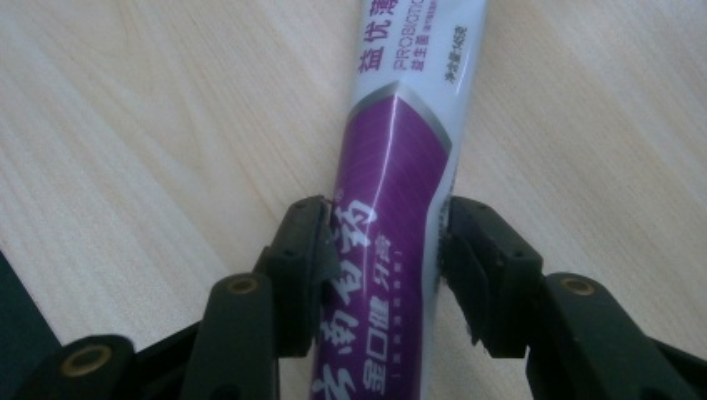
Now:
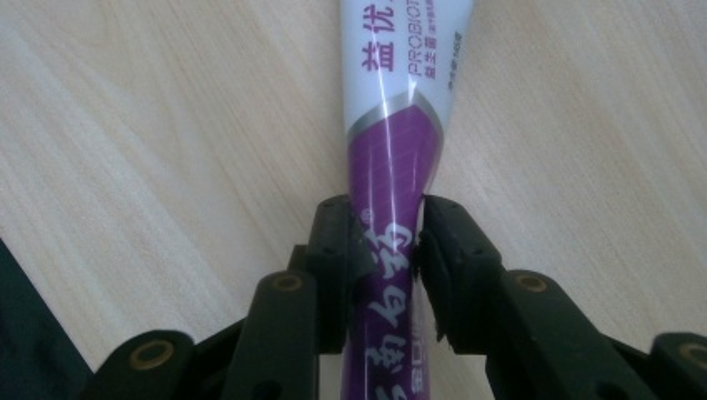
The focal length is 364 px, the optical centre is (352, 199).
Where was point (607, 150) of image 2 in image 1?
[620, 136]
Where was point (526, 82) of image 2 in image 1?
[535, 76]
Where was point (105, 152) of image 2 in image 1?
[122, 159]
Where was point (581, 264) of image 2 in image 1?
[612, 249]
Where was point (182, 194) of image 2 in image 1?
[202, 197]
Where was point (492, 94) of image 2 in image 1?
[505, 87]
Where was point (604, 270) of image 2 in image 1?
[637, 254]
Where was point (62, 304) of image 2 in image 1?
[67, 324]
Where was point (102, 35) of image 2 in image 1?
[123, 47]
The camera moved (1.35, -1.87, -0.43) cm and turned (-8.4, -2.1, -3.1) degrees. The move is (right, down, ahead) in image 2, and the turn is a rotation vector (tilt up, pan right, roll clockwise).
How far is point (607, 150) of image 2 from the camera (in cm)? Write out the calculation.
Match in image 1: (620, 136)
Lens distortion: small
With the camera's turn undone = (620, 136) rotated by (8.4, 2.1, 3.1) degrees = (656, 93)
Disparity in y = 93 - 150 = -57 px
Pixels from centre = 93 - 199 = -106 px
Depth = (focal length × move down - pixels from centre × move ahead) / disparity = (364 × (-1.87) - (-106) × (-0.43)) / (-57) = (-680.68 - 45.58) / (-57) = -726.26 / (-57) = 12.7 cm
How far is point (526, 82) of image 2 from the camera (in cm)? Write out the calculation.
Match in image 1: (535, 76)
Lens distortion: small
With the camera's turn undone = (535, 76) rotated by (8.4, 2.1, 3.1) degrees = (573, 21)
Disparity in y = 21 - 82 = -61 px
Pixels from centre = 21 - 199 = -178 px
Depth = (focal length × move down - pixels from centre × move ahead) / disparity = (364 × (-1.87) - (-178) × (-0.43)) / (-61) = (-680.68 - 76.54) / (-61) = -757.22 / (-61) = 12.4 cm
